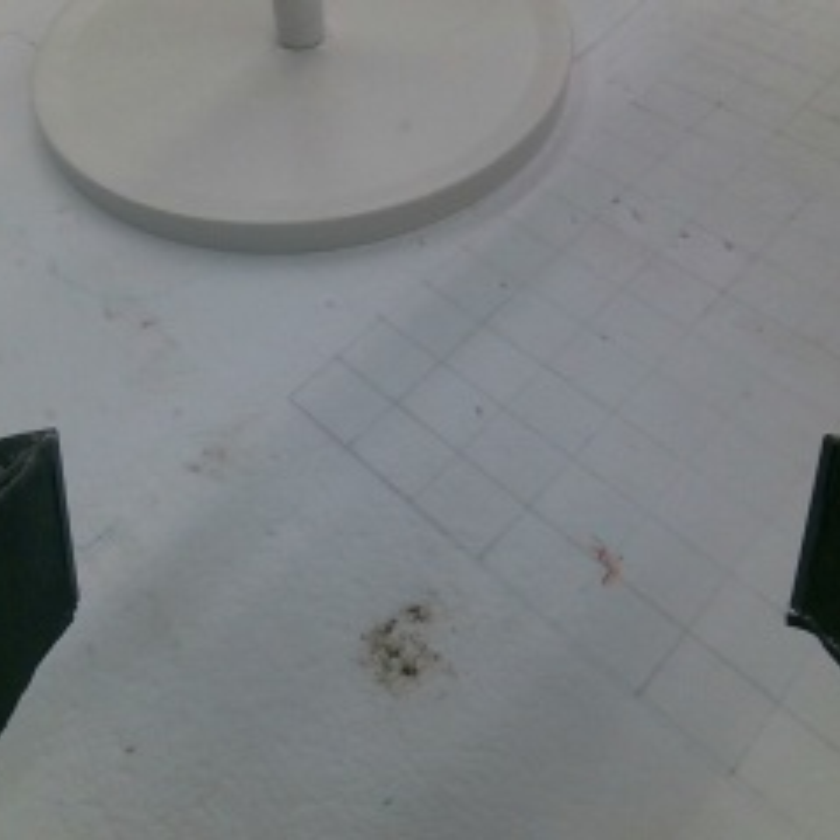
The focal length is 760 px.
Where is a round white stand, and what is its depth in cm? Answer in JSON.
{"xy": [250, 145], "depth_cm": 27.0}
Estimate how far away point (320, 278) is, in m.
0.250
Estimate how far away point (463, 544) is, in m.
0.199
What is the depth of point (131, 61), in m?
0.300
